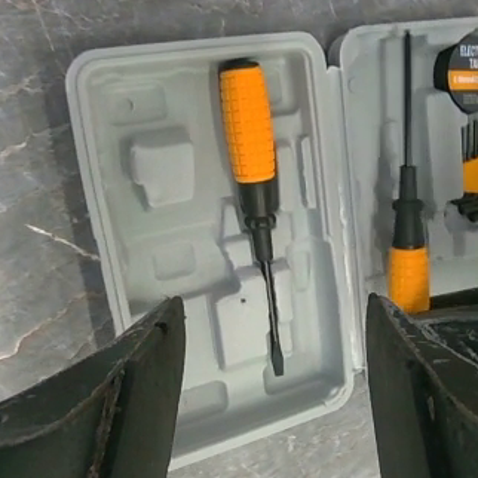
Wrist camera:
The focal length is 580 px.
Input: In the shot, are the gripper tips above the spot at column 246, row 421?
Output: Yes.
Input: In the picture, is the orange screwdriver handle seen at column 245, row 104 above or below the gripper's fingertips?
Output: Above.
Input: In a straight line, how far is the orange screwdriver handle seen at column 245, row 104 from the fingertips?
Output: 6 inches.
